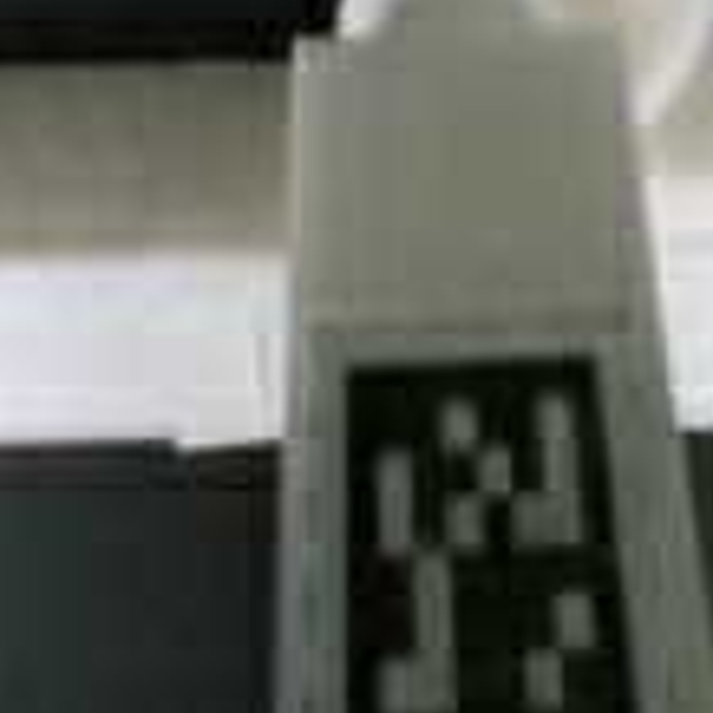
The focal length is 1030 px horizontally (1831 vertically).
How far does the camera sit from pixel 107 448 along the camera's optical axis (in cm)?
20.7

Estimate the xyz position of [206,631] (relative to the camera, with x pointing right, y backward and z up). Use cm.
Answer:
(-3.2, -22.6, -3.3)

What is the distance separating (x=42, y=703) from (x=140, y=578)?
35 millimetres

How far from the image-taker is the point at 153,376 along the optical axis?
0.158m

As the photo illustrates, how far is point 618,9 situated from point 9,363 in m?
0.094

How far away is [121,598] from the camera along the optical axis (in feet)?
0.732

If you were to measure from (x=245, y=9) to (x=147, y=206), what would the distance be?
26 millimetres

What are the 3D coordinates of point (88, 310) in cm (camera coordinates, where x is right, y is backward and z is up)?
(-3.9, -15.5, 0.4)

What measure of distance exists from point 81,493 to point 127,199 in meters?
0.066

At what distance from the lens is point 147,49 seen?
17.2 cm

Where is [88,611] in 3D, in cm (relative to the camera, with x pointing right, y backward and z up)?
(-5.7, -22.6, -3.1)

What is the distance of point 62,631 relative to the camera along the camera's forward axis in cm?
22.8

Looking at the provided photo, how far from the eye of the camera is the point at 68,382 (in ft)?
0.523

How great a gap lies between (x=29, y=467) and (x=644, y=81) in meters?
0.133

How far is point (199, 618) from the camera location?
0.736 feet

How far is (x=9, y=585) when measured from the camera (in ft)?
0.736

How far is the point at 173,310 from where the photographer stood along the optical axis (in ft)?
0.504
